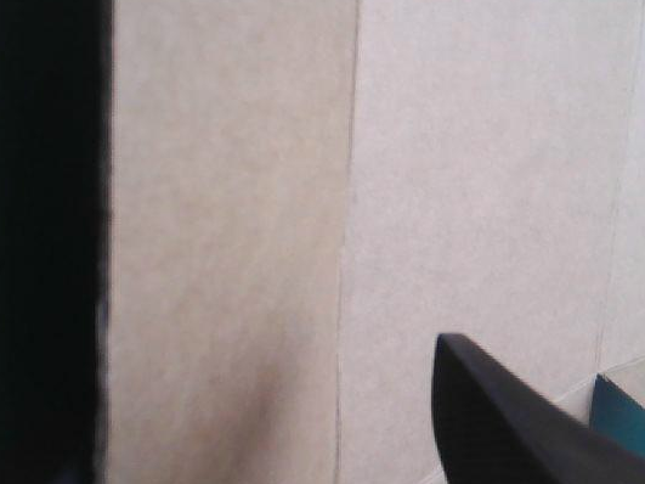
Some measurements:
does point (372, 291) exceed 400 mm in distance from the camera
(Y/N)
Answer: N.
What depth does the camera see point (528, 418) at?
Answer: Point (528, 418) sits about 87 mm away.
Which one is more in the foreground, point (515, 387) or point (439, 331)?
Answer: It looks like point (515, 387) is nearer.
I want to know how far point (528, 418) is from point (372, 291).
Answer: I get 89 mm.
closer one? point (541, 482) / point (383, 85)
Answer: Should be point (541, 482).
How far away does point (125, 466) sit from the point where this was shot?
Answer: Maybe 83 mm.
Estimate how far point (439, 331) lies from point (125, 466) in the physical scene.
Answer: I'd say 134 mm.
